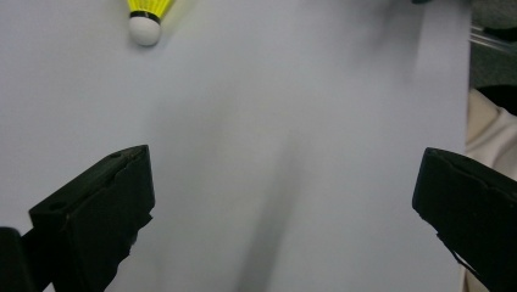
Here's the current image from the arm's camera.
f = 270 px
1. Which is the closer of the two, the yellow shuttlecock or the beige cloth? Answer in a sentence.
In this photo, of the yellow shuttlecock and the beige cloth, the one closer to the camera is the yellow shuttlecock.
